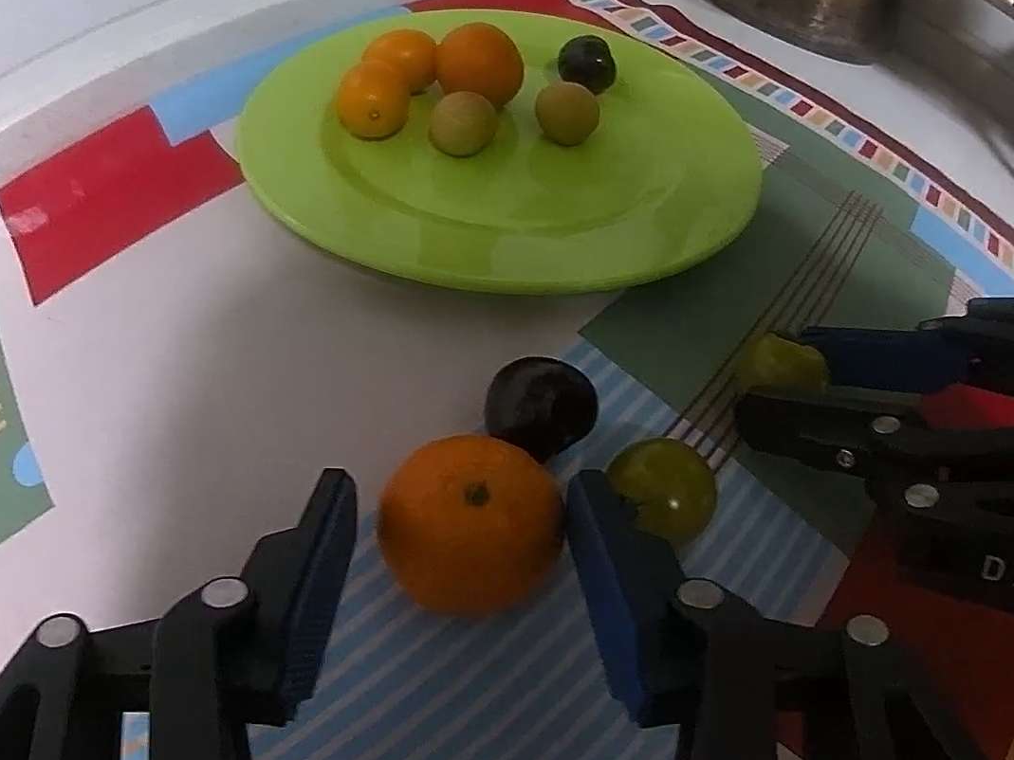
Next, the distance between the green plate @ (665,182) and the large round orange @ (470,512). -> about 16.4 centimetres
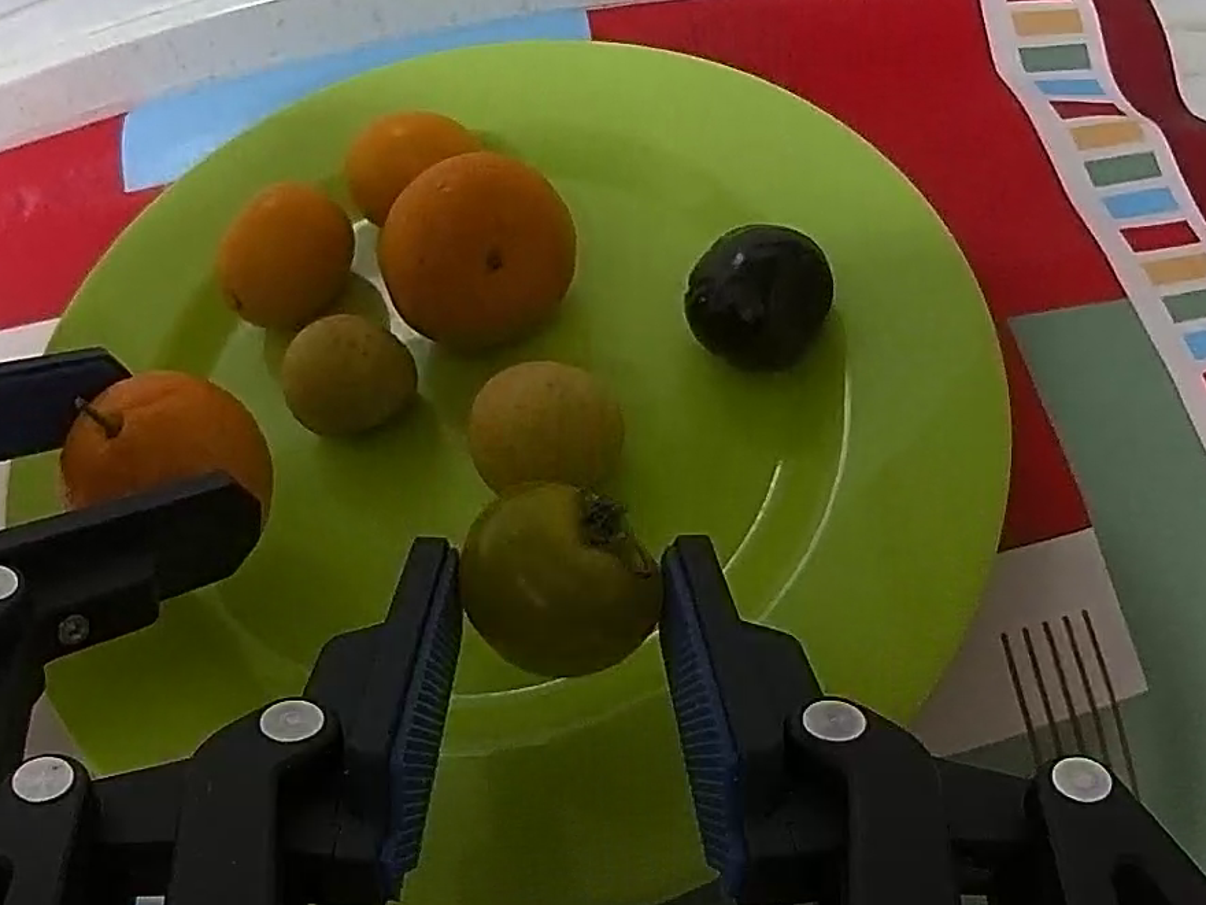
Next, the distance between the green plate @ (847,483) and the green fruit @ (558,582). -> about 6.8 centimetres
